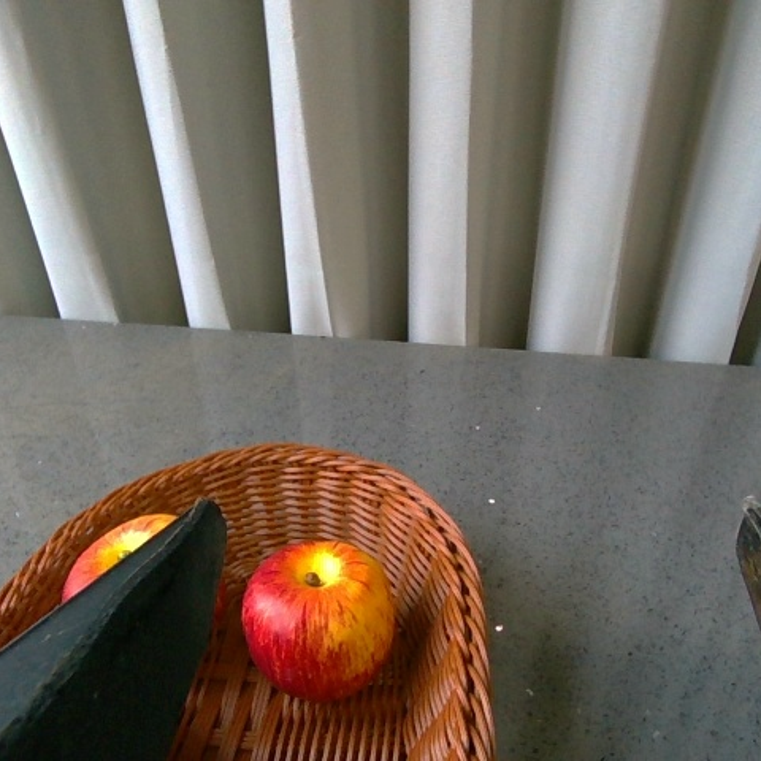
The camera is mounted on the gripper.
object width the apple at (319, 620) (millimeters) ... 74
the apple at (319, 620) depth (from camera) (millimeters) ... 283
